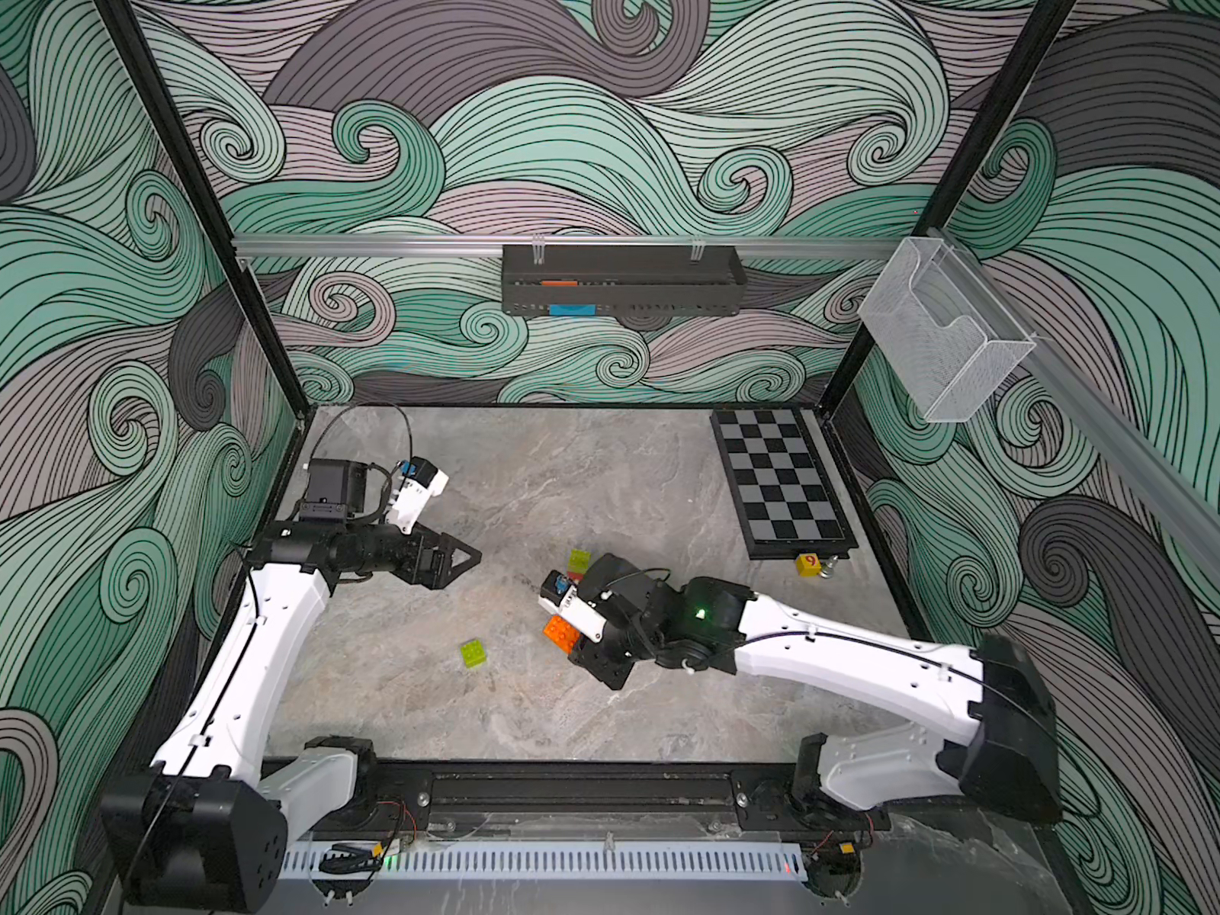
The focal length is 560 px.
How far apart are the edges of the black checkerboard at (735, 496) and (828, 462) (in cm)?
20.3
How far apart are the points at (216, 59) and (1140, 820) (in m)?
1.50
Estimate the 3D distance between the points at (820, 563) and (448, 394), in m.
0.81
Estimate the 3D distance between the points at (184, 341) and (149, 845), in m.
0.73
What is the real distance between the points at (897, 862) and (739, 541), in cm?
48.5
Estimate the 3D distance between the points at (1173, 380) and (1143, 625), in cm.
27.6
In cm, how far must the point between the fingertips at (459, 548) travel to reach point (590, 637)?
21.6
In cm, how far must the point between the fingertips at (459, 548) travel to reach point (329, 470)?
22.6
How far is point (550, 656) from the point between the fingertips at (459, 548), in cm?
26.2
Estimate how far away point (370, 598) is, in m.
0.95
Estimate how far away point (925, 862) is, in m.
0.70
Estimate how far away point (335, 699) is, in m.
0.84
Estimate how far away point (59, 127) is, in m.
0.65
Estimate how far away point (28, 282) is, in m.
0.61
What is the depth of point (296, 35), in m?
0.76
